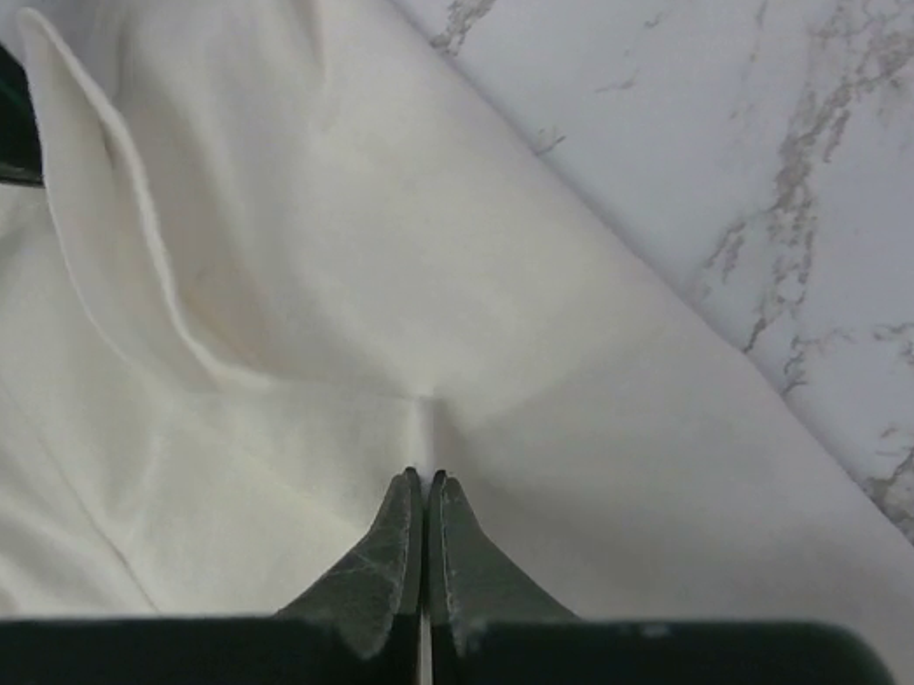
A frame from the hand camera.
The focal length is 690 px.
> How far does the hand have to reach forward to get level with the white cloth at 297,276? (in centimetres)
Something like 6.0 centimetres.
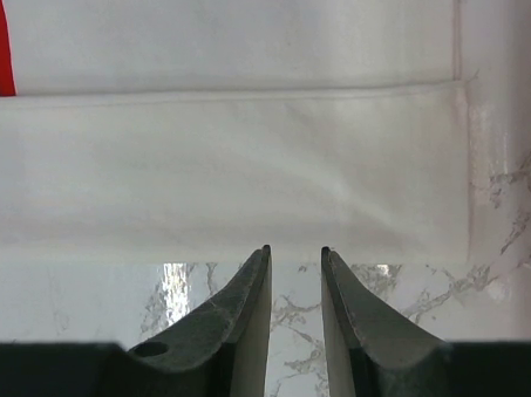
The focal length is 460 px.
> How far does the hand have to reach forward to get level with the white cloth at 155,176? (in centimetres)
Something like 8.2 centimetres.
